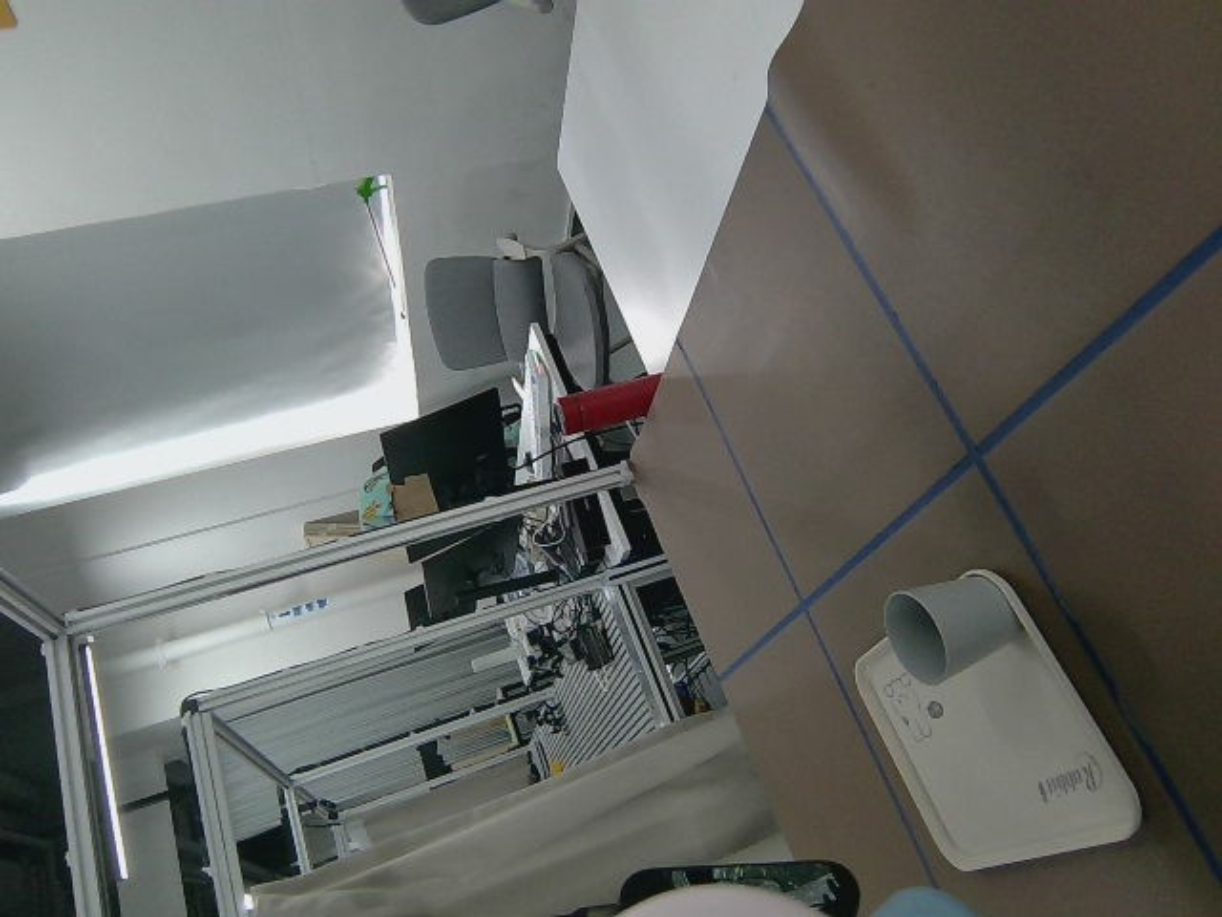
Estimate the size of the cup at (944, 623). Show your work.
Actual size ≈ 9.7 cm
Edge pixels: (894, 648), (1004, 594)
Size in the image = √((1004 − 894)² + (648 − 594)²) = 123 px
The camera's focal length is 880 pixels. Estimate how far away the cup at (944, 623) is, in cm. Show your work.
Distance = focal length × actual size ÷ size in the image = 880 × 9.7 ÷ 123 = 69.4 cm
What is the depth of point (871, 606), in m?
0.918
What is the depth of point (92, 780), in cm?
123.8
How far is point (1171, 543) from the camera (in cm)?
55.8
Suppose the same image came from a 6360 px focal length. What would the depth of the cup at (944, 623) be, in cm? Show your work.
Distance = focal length × actual size ÷ size in the image = 6360 × 9.7 ÷ 123 = 501.6 cm
